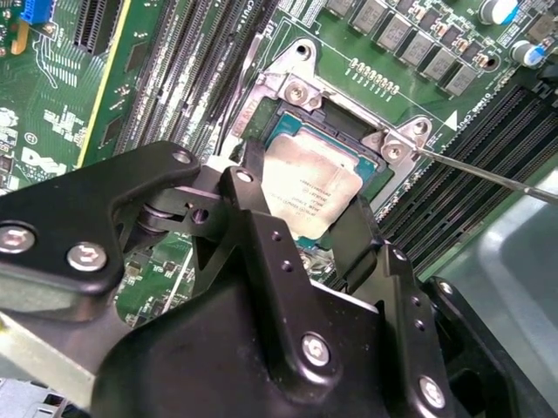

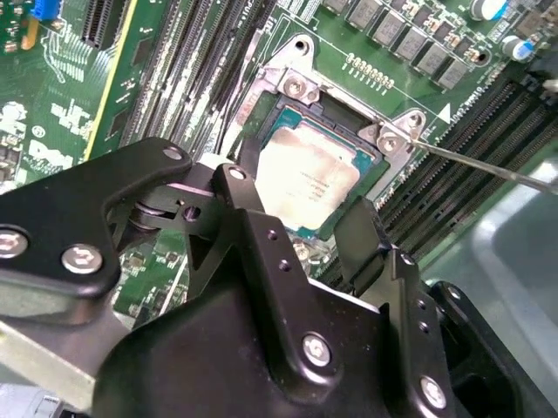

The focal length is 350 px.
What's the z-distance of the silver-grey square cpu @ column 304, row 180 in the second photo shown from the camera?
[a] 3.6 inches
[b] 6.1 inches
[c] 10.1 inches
[b] 6.1 inches
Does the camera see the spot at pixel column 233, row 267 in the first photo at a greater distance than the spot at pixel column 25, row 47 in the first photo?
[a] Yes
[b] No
[b] No
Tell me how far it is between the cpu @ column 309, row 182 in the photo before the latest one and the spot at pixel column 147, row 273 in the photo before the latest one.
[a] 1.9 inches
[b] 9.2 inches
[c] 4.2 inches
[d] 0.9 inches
[c] 4.2 inches
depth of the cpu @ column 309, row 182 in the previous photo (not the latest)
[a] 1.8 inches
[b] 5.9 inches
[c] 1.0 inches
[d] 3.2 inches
[b] 5.9 inches
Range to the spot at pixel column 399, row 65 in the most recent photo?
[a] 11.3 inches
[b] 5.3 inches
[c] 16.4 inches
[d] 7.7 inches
[b] 5.3 inches
